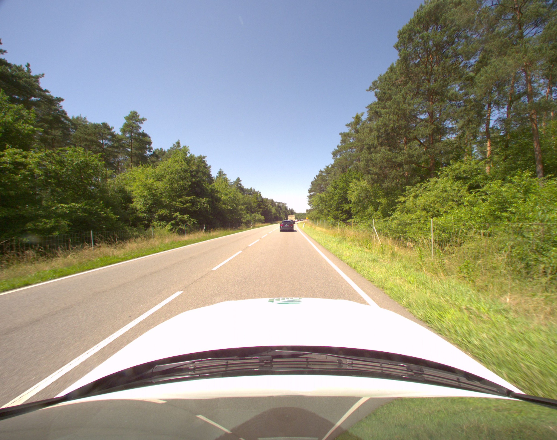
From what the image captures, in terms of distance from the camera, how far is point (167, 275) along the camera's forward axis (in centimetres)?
596

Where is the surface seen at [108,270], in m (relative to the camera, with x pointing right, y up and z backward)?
(-5.59, -1.65, -6.70)

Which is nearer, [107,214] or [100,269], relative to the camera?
[100,269]

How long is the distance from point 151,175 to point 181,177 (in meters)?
3.42

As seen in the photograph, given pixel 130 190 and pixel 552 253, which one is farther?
pixel 130 190

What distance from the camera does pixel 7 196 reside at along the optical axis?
45.4 feet

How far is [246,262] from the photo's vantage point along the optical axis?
7.60m

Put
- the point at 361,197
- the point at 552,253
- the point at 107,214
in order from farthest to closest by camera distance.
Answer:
the point at 361,197
the point at 107,214
the point at 552,253

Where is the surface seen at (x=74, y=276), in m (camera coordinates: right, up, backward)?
(-6.00, -1.65, -6.03)

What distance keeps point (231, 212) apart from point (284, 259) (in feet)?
118

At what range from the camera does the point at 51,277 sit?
5.87 meters

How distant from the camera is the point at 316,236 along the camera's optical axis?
1692cm

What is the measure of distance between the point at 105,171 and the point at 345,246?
2238 cm

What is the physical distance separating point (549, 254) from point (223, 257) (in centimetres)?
943

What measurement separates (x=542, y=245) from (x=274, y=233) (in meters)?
19.9

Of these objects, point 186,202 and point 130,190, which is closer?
point 186,202

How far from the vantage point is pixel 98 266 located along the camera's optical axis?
23.8ft

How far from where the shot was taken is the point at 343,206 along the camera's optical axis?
37402 mm

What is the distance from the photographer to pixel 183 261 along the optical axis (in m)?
8.01

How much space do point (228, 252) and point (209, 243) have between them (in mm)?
4688

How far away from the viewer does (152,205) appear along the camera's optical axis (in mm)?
28931

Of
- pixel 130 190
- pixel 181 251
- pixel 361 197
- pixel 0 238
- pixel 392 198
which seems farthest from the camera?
pixel 130 190

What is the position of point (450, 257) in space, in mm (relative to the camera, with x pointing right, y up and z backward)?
(5588, -1260, -6927)
